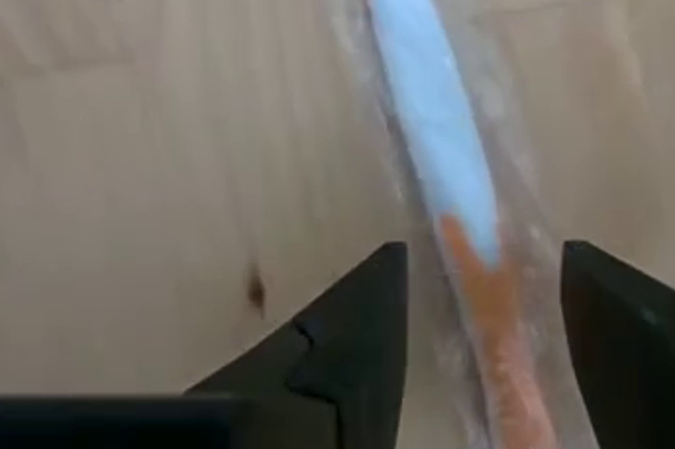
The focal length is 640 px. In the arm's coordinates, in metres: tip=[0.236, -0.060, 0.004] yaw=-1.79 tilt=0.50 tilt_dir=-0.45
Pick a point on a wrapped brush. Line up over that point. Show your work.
Wrapped brush: at (428, 136)
Where the gripper would land: (473, 264)
Offset right in the picture: about -0.008 m
Offset up in the picture: about 0.023 m
Picture right, in the arm's axes = (cos(yaw), sin(yaw)) = (cos(-1.79), sin(-1.79)) = (-0.217, -0.976)
Picture up, in the arm's axes = (-sin(yaw), cos(yaw)) = (0.976, -0.217)
Move = offset right * picture right + offset up * picture up = -0.008 * (-0.217, -0.976) + 0.023 * (0.976, -0.217) = (0.024, 0.003) m
Target = tip + move = (0.236, -0.060) + (0.024, 0.003) = (0.260, -0.057) m
Length of the move = sqrt(0.024^2 + 0.003^2) = 0.024 m
Already lined up (within 0.02 m)? 0.024 >= 0.02, so no
